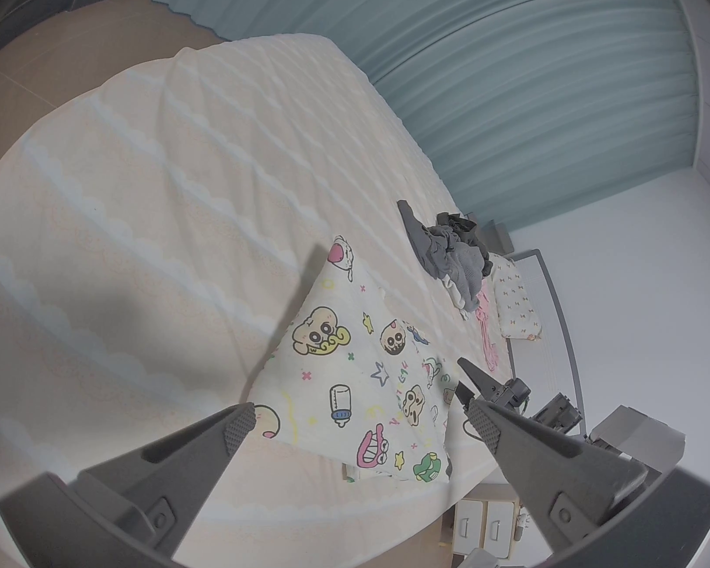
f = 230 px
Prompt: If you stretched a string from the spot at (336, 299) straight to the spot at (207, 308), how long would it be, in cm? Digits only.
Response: 10.9

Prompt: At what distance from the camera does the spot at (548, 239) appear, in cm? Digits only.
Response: 153.5

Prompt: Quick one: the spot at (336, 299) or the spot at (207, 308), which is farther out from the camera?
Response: spot at (336, 299)

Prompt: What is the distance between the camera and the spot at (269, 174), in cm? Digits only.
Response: 24.7

